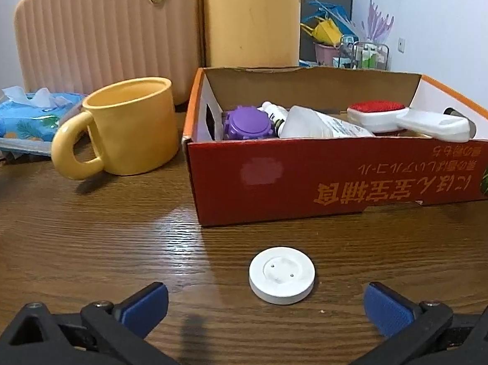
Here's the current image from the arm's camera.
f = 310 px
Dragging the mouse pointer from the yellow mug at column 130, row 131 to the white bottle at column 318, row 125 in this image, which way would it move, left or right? Right.
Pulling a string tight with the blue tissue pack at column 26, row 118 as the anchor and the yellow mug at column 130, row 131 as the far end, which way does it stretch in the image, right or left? Right.
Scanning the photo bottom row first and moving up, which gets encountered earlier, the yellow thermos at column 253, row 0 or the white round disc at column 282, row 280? The white round disc.
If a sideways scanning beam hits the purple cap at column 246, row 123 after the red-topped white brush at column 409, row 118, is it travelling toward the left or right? Left.
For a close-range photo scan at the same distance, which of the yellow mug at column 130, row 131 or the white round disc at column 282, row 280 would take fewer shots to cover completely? The white round disc.
